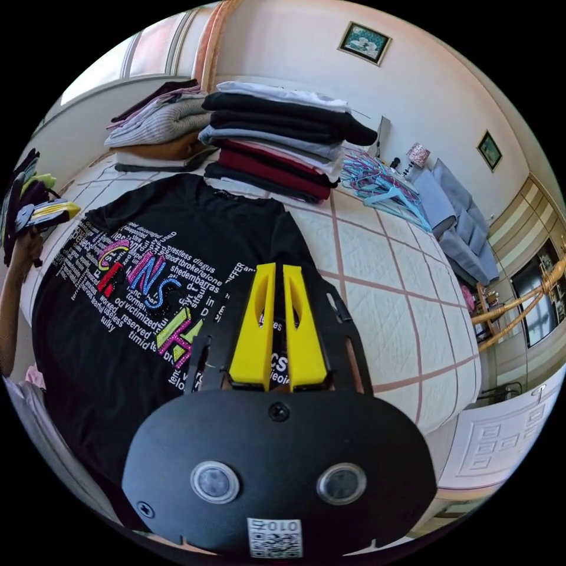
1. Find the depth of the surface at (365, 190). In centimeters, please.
52 centimetres
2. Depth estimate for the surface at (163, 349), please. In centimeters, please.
16 centimetres
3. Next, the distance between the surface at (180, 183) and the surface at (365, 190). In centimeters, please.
61 centimetres
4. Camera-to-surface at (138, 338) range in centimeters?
15 centimetres
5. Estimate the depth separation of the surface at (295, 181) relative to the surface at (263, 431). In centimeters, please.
29 centimetres
